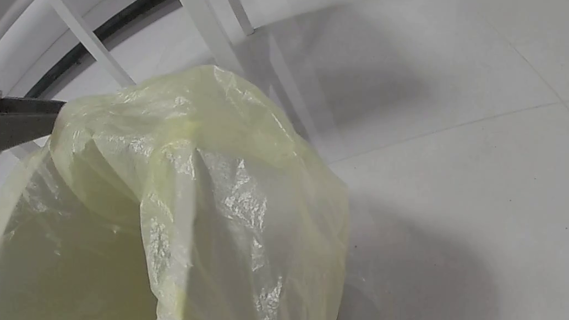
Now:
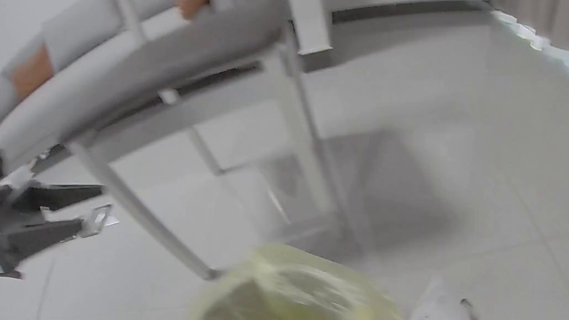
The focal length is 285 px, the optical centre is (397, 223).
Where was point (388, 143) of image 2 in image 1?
[340, 16]
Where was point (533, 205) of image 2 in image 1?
[541, 64]
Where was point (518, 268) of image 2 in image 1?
[534, 137]
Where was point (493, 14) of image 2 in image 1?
out of view
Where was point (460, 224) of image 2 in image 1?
[443, 88]
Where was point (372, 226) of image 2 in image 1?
[318, 104]
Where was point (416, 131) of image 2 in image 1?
[376, 1]
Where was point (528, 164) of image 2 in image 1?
[525, 24]
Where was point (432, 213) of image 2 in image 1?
[402, 78]
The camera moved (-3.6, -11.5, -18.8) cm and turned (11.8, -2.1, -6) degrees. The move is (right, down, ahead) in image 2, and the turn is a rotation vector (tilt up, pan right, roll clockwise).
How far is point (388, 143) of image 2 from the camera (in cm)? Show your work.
In image 1: (340, 16)
Lens distortion: too large to triangulate
Estimated depth: about 82.0 cm
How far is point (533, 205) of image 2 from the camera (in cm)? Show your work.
In image 1: (541, 64)
Lens distortion: too large to triangulate
Estimated depth: about 65.7 cm
